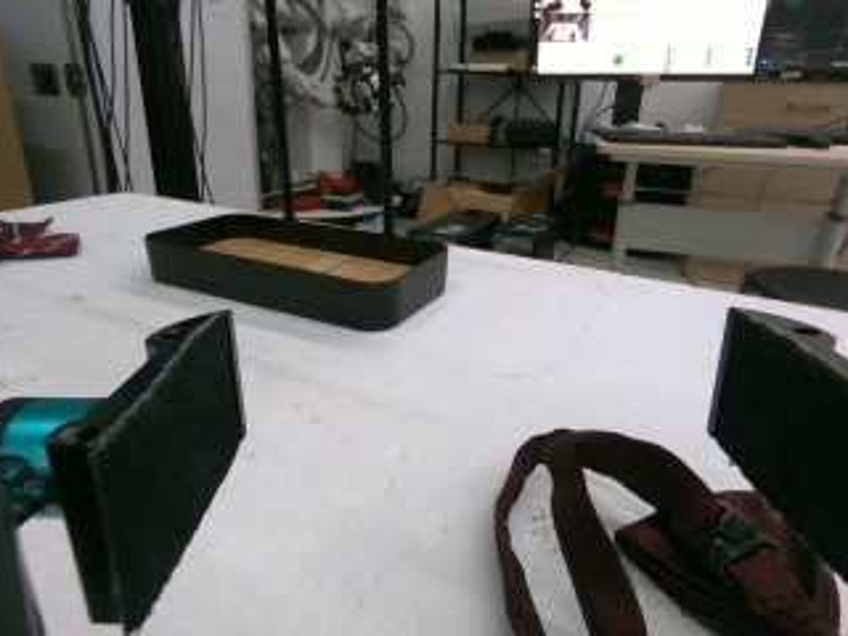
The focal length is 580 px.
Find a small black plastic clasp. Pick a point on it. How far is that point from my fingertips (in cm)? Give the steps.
Where the fingertips would meet: at (461, 350), depth ≈ 11.2 cm
Small black plastic clasp: at (730, 541), depth ≈ 15.5 cm
Ahead = object depth − fingertip depth = 15.5 − 11.2 = 4.3 cm
Right of the fingertips ≈ 7.6 cm
Down from the fingertips ≈ 5.5 cm
Straight-line distance = √(ahead² + right² + down²) = √(4.3² + 7.6² + 5.5²) = 10.3 cm
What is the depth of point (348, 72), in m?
3.061
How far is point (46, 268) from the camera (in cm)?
42.5
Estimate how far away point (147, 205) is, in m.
0.635
